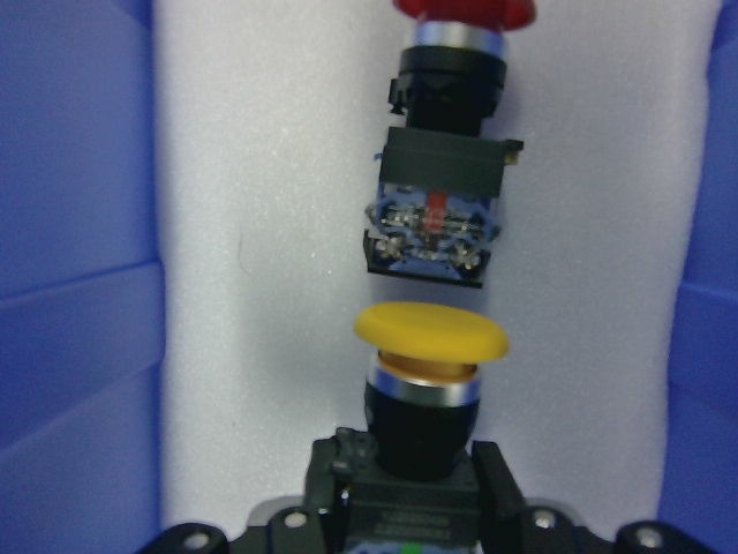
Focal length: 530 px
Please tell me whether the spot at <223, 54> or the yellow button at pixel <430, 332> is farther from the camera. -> The spot at <223, 54> is deeper.
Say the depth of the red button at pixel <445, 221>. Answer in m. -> Roughly 0.144 m.
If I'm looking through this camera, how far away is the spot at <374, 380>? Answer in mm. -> It's about 134 mm away.
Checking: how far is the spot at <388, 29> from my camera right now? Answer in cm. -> Roughly 16.6 cm.
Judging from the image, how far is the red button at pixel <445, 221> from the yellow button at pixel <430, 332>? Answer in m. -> Around 0.033 m, point to point.
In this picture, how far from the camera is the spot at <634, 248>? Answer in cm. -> I'd estimate 17.3 cm.
